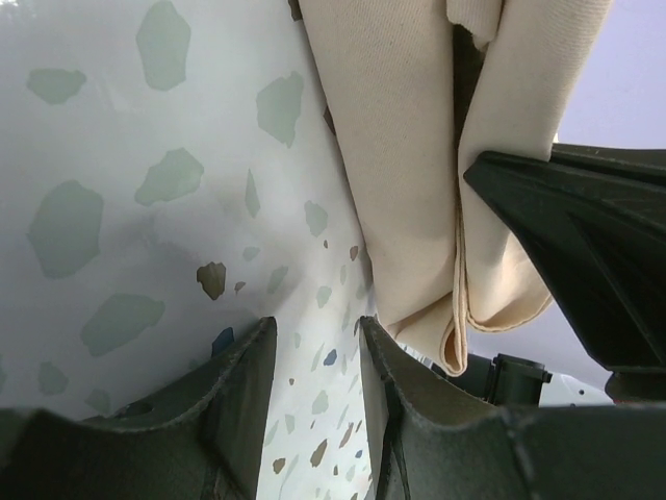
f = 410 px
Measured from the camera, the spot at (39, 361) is 7.9 centimetres away.
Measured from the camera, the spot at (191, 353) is 11.8 centimetres away.
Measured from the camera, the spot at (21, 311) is 7.4 centimetres away.
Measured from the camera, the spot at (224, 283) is 12.5 centimetres away.
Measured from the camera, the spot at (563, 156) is 12.0 centimetres away.
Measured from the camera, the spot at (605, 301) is 13.1 centimetres away.
